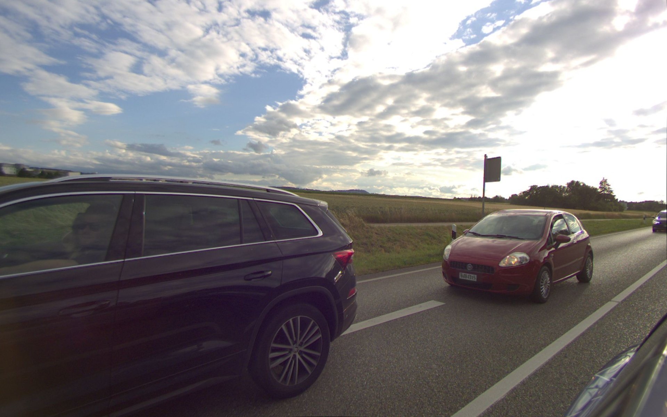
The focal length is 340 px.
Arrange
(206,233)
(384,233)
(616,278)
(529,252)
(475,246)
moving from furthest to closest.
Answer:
(384,233) > (616,278) > (475,246) > (529,252) > (206,233)

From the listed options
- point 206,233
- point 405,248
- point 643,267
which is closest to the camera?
point 206,233

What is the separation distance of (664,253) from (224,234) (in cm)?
1492

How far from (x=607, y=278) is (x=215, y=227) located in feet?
27.5

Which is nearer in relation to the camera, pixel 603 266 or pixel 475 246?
pixel 475 246

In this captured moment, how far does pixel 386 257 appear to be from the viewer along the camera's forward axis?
32.2ft

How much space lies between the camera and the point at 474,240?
241 inches

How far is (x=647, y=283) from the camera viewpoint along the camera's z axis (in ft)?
22.6

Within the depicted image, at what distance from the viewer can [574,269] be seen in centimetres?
641

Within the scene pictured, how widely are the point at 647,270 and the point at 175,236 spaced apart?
1059 centimetres

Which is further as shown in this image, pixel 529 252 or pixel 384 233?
pixel 384 233

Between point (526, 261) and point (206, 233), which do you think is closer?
point (206, 233)

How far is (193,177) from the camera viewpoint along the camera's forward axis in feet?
8.48

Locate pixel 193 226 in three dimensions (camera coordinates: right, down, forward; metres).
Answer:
(-0.99, 0.16, 2.53)

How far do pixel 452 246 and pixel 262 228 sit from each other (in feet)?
14.8

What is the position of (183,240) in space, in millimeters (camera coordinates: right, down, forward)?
(-1065, 255, 2534)

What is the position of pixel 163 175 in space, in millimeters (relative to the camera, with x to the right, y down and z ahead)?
(-1128, -189, 2356)

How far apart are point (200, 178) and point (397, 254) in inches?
371

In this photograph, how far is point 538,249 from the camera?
5.48 metres

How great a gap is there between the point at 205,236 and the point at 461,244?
485cm

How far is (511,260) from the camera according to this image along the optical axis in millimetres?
5553

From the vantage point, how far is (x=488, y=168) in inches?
588

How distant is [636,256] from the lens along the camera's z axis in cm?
1073
